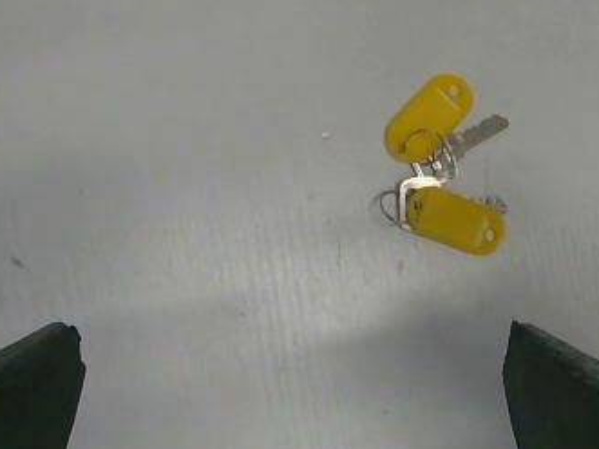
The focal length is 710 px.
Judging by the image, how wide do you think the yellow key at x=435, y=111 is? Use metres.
0.023 m
